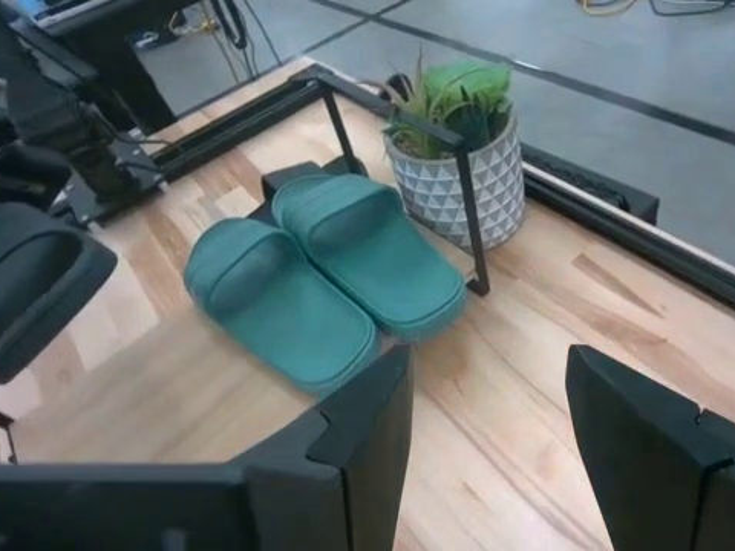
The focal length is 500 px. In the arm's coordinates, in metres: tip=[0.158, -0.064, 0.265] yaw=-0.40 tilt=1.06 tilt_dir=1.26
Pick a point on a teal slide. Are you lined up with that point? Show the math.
Teal slide: pixel (342, 213)
Going straight down, the gripper lands: below the picture
Offset right in the picture ≈ -0.137 m
Offset up in the picture ≈ 0.280 m
Picture right, in the arm's axes = (cos(yaw), sin(yaw)) = (cos(-0.40), sin(-0.40)) = (0.921, -0.389)
Picture up, in the arm's axes = (-sin(yaw), cos(yaw)) = (0.389, 0.921)
Move = offset right × picture right + offset up × picture up = -0.137 × (0.921, -0.389) + 0.280 × (0.389, 0.921) = (-0.017, 0.311) m
New position = tip + move = (0.158, -0.064) + (-0.017, 0.311) = (0.141, 0.247) m
Length of the move = √((-0.017)² + 0.311²) = 0.311 m
Lined up (within 0.02 m)? 0.311 ≥ 0.02, so no
